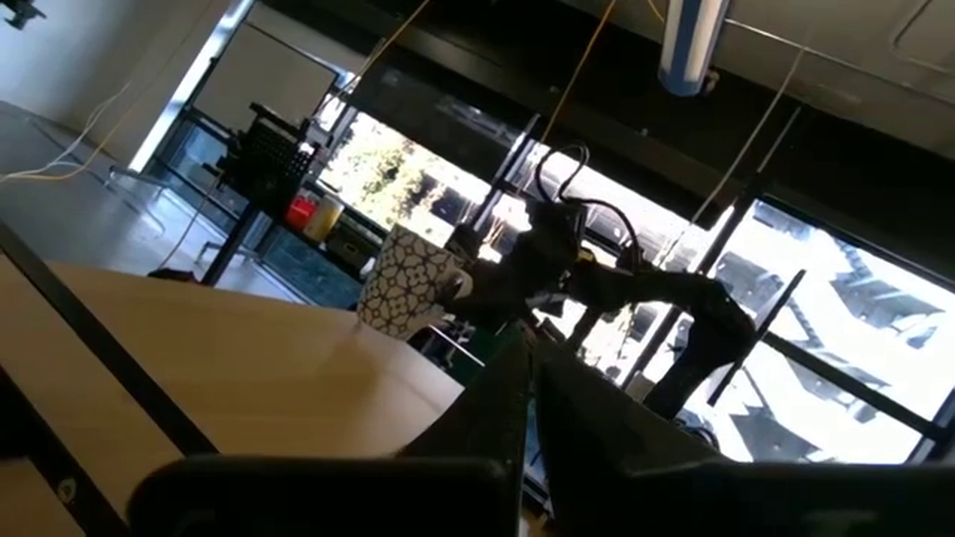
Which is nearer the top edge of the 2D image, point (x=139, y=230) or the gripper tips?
Point (x=139, y=230).

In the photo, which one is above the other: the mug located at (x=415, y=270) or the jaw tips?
The mug located at (x=415, y=270).

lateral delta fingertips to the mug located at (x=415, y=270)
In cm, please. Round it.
8 centimetres left.

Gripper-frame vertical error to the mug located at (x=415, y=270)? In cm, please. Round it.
11 centimetres down.

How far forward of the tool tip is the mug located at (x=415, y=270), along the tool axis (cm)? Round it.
36 centimetres.

